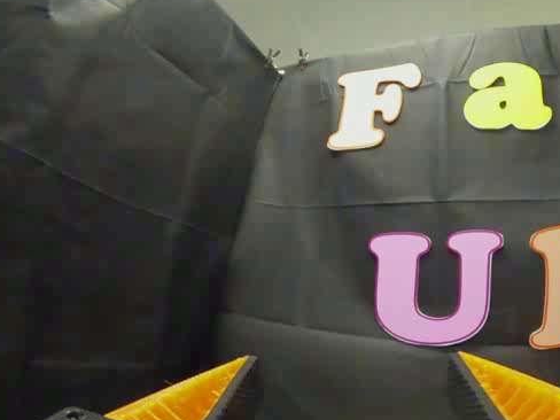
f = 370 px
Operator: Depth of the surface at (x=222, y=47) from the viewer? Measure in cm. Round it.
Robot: 97 centimetres.
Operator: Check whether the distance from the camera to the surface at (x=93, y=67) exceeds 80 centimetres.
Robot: No.
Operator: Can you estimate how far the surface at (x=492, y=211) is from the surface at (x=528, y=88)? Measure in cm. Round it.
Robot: 41 centimetres.
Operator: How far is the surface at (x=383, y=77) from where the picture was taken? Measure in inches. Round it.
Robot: 39 inches.
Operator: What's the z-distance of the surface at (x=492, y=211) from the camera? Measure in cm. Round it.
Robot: 69 centimetres.
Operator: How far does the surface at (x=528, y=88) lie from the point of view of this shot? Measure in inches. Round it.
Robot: 29 inches.
